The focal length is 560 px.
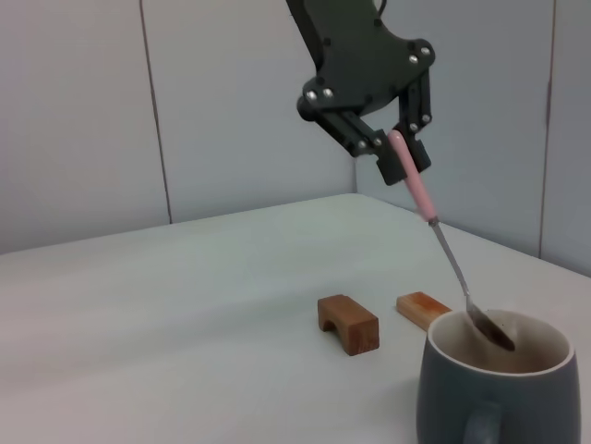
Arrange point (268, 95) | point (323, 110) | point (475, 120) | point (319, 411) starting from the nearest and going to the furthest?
point (323, 110)
point (319, 411)
point (475, 120)
point (268, 95)

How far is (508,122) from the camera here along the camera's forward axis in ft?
2.176

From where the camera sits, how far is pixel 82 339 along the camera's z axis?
527 millimetres

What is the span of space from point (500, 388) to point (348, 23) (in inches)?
8.71

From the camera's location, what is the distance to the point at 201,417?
0.403m

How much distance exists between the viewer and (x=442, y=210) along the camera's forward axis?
0.805m

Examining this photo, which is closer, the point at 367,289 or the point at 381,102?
the point at 381,102

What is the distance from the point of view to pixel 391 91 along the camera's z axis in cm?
34.5

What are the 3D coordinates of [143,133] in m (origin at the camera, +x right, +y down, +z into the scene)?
(-0.240, -0.135, 0.851)

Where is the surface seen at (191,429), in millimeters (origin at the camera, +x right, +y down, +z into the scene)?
(-77, 143, 391)

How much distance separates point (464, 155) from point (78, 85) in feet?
1.793

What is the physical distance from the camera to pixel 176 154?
87.7cm

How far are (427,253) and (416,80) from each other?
372 mm

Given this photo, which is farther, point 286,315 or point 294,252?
point 294,252

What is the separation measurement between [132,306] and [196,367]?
158mm

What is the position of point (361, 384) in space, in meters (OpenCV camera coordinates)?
(0.046, 0.124, 0.432)

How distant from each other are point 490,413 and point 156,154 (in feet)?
2.281

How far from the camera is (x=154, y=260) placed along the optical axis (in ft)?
2.380

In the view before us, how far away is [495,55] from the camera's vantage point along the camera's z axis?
0.661 metres

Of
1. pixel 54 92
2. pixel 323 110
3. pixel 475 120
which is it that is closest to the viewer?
pixel 323 110

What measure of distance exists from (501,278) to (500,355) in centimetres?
26.9

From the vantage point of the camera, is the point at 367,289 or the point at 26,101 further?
the point at 26,101

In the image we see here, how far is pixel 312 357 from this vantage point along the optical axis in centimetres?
47.4
